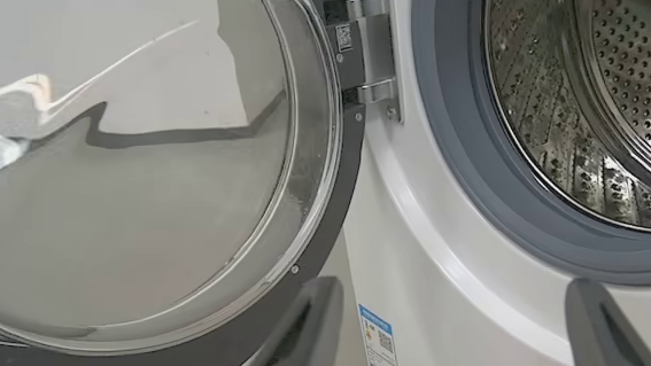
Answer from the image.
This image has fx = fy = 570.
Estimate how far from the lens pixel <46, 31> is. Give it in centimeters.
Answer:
Estimated at 38.6 cm.
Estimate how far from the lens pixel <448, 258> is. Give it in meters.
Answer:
I'd say 0.549 m.
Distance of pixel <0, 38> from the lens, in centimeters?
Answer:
Roughly 37.3 cm.
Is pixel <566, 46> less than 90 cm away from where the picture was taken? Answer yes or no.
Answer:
yes
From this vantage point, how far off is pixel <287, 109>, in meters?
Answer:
It's 0.490 m away.
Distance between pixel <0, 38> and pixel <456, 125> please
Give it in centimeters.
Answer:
Around 33.5 cm, point to point.
